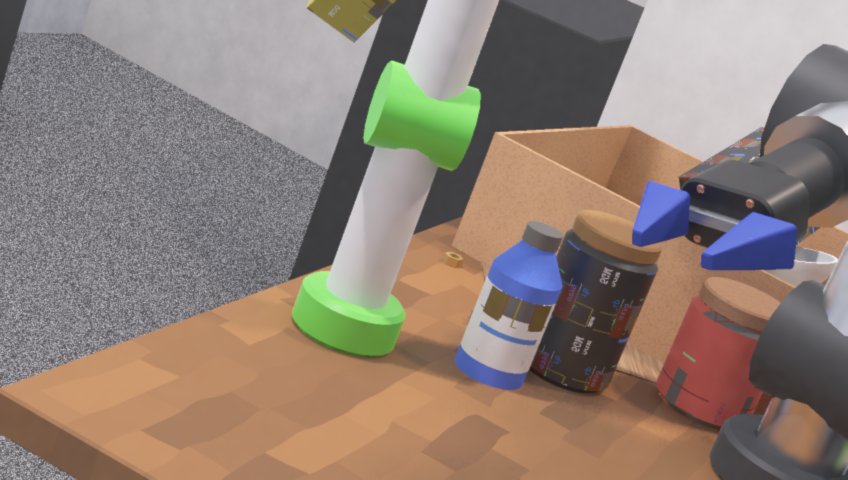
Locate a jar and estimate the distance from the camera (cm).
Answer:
[594,302], 135.3 cm

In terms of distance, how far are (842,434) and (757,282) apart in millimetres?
222

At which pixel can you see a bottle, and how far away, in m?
(513, 310), 1.313 m

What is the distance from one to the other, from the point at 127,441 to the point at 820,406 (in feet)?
1.766

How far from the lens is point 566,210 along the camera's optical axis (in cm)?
156.5

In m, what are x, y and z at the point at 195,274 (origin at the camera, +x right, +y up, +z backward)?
(-0.499, -0.075, -3.689)

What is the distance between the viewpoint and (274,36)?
4.822 m

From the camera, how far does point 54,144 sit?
163.63 inches

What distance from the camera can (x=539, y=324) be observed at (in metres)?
1.324

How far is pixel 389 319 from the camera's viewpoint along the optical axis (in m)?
1.293

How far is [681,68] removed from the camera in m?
2.058

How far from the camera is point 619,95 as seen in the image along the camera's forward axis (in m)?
2.094

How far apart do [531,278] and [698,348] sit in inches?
7.13

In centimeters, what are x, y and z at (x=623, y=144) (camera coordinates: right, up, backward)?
(21.8, 10.4, -184.8)

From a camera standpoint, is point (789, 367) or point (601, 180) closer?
point (789, 367)

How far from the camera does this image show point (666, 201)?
99.7 cm

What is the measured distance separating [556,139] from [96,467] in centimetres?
79.3

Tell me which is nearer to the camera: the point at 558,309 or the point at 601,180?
the point at 558,309

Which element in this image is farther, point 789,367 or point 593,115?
point 593,115
